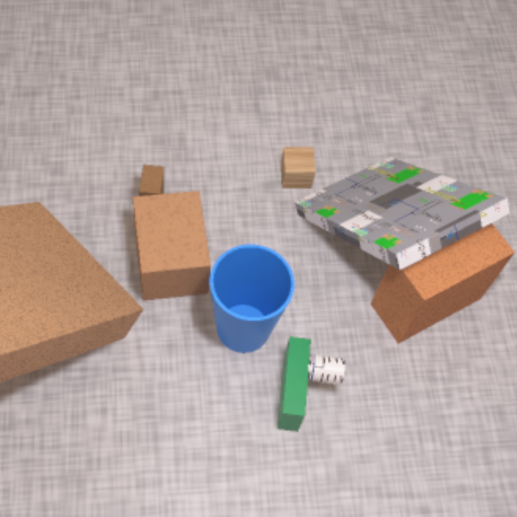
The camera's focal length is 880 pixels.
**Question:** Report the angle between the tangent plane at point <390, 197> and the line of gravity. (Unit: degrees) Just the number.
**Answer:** 50

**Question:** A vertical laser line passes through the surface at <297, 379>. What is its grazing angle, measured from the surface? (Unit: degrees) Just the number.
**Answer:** 90

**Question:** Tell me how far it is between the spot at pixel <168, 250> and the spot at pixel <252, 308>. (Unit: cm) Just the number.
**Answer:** 11.1

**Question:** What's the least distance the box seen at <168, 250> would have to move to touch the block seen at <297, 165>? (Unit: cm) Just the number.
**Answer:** 10.5

